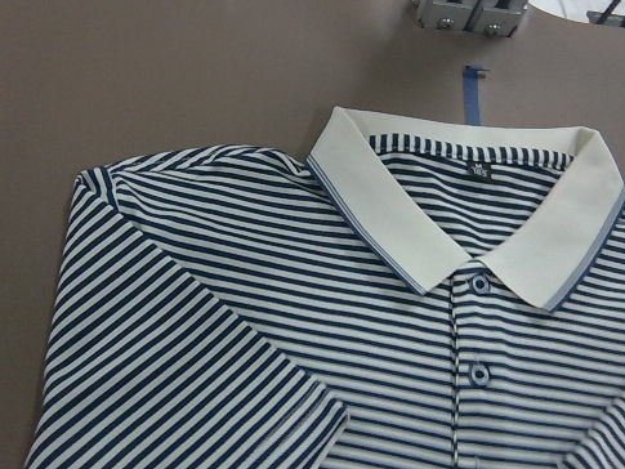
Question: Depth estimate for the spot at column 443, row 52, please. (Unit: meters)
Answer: The spot at column 443, row 52 sits about 0.394 meters away.

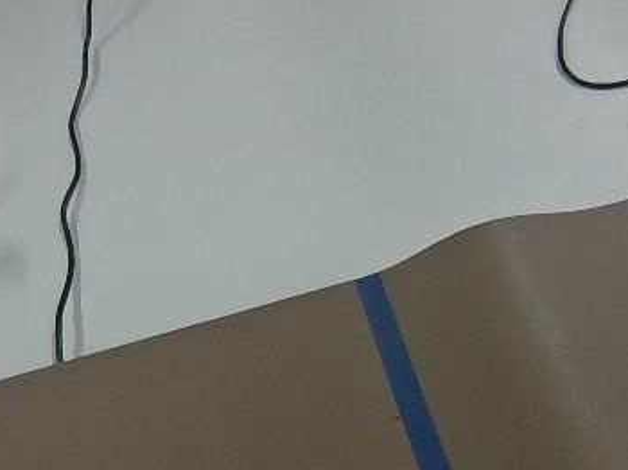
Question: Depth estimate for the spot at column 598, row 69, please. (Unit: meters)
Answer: The spot at column 598, row 69 sits about 0.538 meters away.

